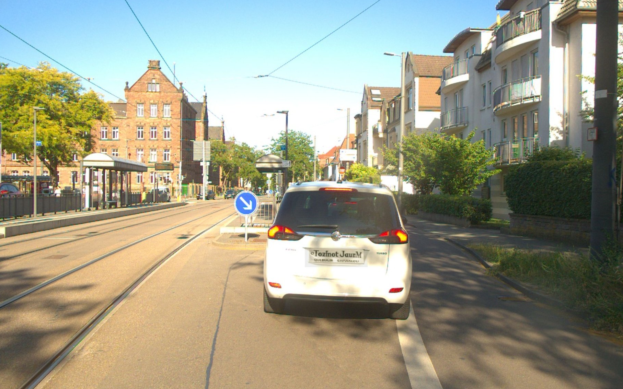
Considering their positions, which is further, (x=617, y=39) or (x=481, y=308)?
(x=617, y=39)

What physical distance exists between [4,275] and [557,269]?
9.35 meters

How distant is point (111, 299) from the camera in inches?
307

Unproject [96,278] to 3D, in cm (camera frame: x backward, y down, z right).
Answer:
(-963, 138, -374)

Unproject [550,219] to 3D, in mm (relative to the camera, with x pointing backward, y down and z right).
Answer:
(-16659, 704, 7188)

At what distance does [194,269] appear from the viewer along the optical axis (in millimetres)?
10698

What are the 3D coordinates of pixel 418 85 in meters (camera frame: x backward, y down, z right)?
(-49.82, -9.38, 9.64)

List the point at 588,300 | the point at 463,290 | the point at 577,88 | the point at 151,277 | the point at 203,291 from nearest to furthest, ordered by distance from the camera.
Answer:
the point at 588,300 → the point at 203,291 → the point at 463,290 → the point at 151,277 → the point at 577,88

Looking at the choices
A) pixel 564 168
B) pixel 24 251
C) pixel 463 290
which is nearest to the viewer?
pixel 463 290

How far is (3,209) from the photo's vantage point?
21234 mm

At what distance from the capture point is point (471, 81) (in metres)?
34.9

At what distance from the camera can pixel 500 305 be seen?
7.89m

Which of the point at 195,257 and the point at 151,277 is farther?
the point at 195,257

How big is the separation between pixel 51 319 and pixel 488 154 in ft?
98.7

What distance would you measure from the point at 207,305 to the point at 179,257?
211 inches

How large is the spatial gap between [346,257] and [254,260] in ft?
19.9

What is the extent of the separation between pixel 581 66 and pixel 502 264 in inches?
640

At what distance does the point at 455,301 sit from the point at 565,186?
9.17 meters

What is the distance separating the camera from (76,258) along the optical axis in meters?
12.3

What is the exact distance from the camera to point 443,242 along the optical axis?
17550 millimetres

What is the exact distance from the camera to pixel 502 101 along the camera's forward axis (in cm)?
2814

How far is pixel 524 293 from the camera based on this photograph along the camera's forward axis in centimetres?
905

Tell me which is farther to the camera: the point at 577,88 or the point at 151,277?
the point at 577,88
